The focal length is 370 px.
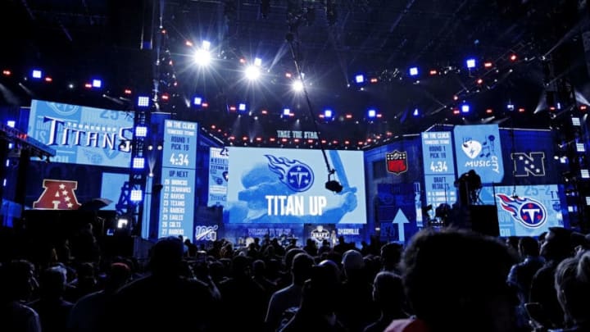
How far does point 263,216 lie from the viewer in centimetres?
1934

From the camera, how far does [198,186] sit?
1917 cm

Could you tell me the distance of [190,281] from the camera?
88.4 inches

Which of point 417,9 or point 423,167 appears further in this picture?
point 423,167

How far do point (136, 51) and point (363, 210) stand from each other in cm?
1380

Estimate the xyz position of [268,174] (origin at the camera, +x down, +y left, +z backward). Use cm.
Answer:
(43, 140, -1947)

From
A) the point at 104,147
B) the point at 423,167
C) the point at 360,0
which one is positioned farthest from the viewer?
the point at 423,167

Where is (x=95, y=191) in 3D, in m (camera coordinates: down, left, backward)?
(1.17, 9.20, -17.03)

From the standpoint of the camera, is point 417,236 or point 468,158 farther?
point 468,158

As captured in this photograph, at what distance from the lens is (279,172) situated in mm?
19641

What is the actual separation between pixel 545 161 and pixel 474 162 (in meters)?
4.16

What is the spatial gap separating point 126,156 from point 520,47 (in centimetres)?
1832

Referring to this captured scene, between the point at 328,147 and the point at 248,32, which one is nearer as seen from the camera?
the point at 248,32

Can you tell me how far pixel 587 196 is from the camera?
11508 millimetres

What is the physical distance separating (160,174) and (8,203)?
261 inches

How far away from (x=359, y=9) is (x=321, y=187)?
8.97m

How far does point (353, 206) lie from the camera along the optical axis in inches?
804

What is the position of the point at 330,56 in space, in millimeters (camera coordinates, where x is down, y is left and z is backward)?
(-6216, -2018, -20906)

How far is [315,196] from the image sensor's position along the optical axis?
19891 millimetres

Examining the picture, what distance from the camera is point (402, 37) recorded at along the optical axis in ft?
62.0

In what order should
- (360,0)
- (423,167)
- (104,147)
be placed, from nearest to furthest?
(360,0) → (104,147) → (423,167)

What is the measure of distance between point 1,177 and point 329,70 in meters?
17.3

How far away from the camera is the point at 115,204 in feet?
56.1
